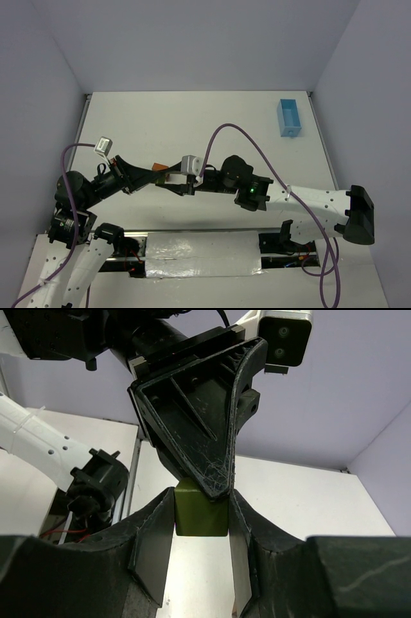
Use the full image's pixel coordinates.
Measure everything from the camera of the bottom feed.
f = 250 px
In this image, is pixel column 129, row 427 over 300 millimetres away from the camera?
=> yes
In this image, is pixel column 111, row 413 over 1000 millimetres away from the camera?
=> no
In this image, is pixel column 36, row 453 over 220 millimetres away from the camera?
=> yes
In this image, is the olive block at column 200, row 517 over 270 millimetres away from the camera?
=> no
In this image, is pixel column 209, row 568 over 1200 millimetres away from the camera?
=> no
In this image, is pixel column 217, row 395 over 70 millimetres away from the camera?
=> yes
